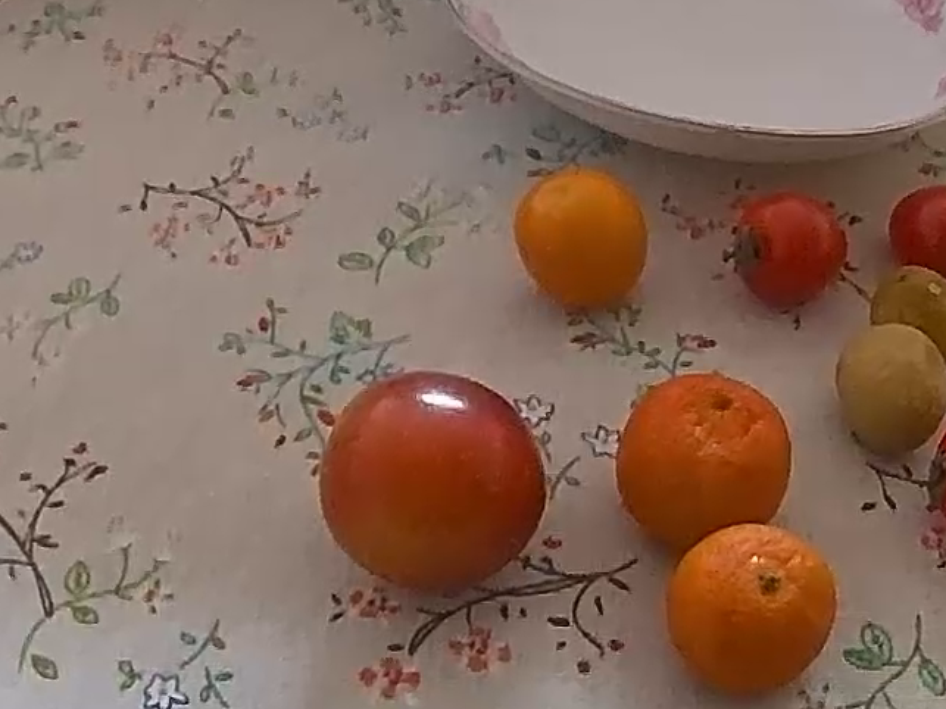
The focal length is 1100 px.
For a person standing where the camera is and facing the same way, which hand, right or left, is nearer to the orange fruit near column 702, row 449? right
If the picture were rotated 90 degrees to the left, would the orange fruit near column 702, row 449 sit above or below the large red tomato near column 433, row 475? above
